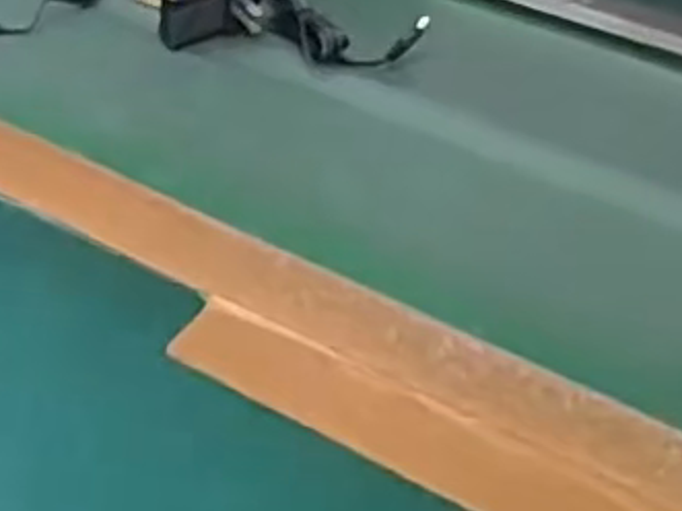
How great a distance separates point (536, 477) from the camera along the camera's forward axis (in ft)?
1.745

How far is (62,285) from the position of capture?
0.588 meters

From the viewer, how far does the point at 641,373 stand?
2.019 ft

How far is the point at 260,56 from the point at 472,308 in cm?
22.4

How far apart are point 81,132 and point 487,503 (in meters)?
0.323

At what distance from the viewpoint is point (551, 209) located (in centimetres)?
69.0

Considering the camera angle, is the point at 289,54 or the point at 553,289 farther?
the point at 289,54

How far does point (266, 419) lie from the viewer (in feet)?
1.811

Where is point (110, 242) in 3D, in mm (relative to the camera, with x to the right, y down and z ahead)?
(-116, -7, 614)

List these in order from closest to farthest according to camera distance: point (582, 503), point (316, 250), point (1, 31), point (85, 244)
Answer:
point (582, 503), point (85, 244), point (316, 250), point (1, 31)

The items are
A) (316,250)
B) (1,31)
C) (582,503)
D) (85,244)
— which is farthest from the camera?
(1,31)

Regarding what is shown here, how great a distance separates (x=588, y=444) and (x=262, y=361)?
0.144m

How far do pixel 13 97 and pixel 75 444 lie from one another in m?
0.264

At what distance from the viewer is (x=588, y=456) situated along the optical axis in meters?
0.543

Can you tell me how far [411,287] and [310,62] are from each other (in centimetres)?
18.4

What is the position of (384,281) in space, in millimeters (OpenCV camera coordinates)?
(22, 13, 665)

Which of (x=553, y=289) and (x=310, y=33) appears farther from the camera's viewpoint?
(x=310, y=33)

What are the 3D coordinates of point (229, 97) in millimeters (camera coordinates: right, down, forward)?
(-67, -94, 734)

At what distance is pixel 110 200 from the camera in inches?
25.03

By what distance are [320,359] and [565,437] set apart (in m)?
0.110

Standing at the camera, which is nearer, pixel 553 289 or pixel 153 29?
pixel 553 289

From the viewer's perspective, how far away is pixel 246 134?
0.712m

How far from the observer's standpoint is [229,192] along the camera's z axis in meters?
0.686
